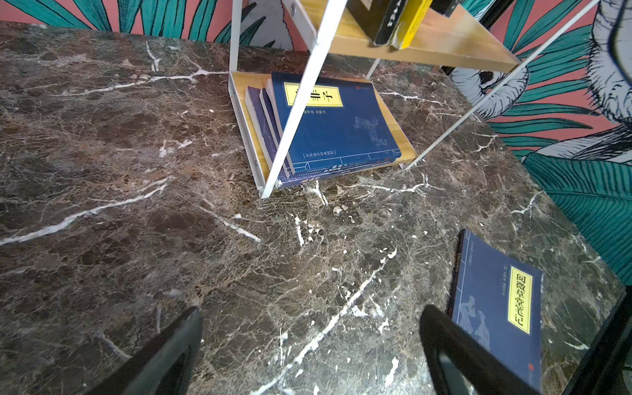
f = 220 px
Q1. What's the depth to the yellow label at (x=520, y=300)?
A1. Approximately 13.6 inches

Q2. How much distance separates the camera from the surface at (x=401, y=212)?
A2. Approximately 14.9 inches

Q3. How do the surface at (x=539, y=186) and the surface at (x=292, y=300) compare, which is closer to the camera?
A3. The surface at (x=292, y=300)

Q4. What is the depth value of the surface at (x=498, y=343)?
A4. Approximately 12.0 inches

